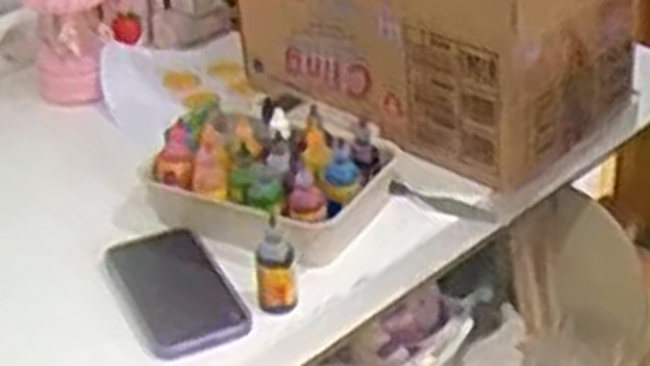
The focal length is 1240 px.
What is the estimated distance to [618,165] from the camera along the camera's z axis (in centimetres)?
225.1

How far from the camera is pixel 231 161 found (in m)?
1.02

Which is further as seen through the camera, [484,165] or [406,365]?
[406,365]

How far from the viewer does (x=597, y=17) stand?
1036 mm

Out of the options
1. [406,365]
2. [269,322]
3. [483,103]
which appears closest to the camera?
[269,322]

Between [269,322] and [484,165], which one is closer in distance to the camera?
[269,322]

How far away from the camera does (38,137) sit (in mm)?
1213

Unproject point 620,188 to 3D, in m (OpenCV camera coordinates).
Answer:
(0.533, 0.010, 2.279)

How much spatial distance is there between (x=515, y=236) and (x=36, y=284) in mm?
468

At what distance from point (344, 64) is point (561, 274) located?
1.045ft

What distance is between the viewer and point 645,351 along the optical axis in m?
1.27

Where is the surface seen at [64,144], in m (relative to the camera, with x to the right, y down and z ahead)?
(-0.257, -0.038, 1.212)

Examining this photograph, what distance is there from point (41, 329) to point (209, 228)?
27.9cm

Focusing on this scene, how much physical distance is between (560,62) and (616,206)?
51.55 inches

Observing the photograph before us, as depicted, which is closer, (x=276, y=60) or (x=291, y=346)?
(x=291, y=346)

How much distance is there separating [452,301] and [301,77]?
0.857ft

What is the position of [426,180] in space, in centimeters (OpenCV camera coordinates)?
(8.3, -0.2, 102.1)

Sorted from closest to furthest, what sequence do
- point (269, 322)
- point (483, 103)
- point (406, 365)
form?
point (269, 322), point (483, 103), point (406, 365)

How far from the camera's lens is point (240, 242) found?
3.291ft

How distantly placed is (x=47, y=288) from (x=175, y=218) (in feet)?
0.76

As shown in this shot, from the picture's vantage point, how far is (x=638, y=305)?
1265 millimetres

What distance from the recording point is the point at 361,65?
44.30 inches

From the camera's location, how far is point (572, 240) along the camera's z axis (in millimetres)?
1254
